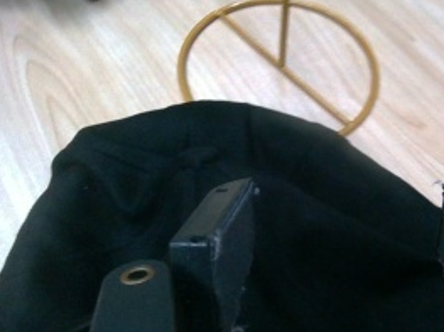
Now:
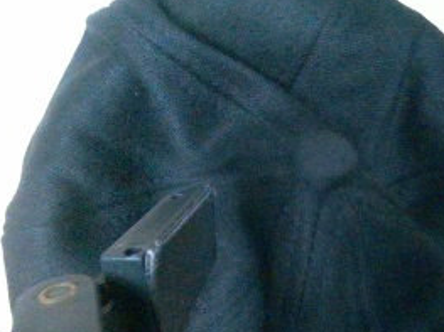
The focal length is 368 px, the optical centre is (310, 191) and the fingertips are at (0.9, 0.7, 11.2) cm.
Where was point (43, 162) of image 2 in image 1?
[24, 236]
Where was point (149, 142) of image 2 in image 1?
[99, 219]
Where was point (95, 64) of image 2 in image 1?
[60, 176]
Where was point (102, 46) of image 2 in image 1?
[65, 165]
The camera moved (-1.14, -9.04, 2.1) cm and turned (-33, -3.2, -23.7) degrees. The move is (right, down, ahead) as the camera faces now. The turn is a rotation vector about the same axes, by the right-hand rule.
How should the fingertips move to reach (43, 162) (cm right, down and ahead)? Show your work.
Same point in image 1: (24, 236)
Lens distortion: small
With the camera's turn undone = (24, 236) rotated by (33, 3.2, 23.7) degrees = (56, -123)
Shift in y = -123 - 162 = -285 px
Pixels from centre = -123 - 191 = -314 px
Depth = (focal length × move down - pixels from centre × move ahead) / shift = (368 × (-9.04) - (-314) × 2.1) / (-285) = (-3326.72 - (-659.4)) / (-285) = -2667.32 / (-285) = 9.4 cm
Right of the camera = (x - centre x) × depth / focal length = (43 - 310) × 9.4 / 368 = -6.8 cm
Down from the camera = (y - centre y) × depth / focal length = (162 - 191) × 9.4 / 368 = -0.7 cm
From the fingertips = (right, down, depth) - fingertips = (-6.8, -0.7, 9.4) - (0.9, 0.7, 11.2) = (-7.7, -1.4, -1.8) cm
Is that point where the fingertips would close? no
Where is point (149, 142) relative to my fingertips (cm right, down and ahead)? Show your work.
Same point in image 1: (99, 219)
Lens distortion: small
With the camera's turn undone = (99, 219) rotated by (33, 3.2, 23.7) degrees = (141, -108)
Shift in y = -108 - 142 = -250 px
Pixels from centre = -108 - 191 = -299 px
Depth = (focal length × move down - pixels from centre × move ahead) / shift = (368 × (-9.04) - (-299) × 2.1) / (-250) = (-3326.72 - (-627.9)) / (-250) = -2698.82 / (-250) = 10.8 cm
Right of the camera = (x - centre x) × depth / focal length = (149 - 310) × 10.8 / 368 = -4.7 cm
Down from the camera = (y - centre y) × depth / focal length = (142 - 191) × 10.8 / 368 = -1.4 cm
From the fingertips = (right, down, depth) - fingertips = (-4.7, -1.4, 10.8) - (0.9, 0.7, 11.2) = (-5.6, -2.1, -0.4) cm
Is that point where the fingertips would close? no
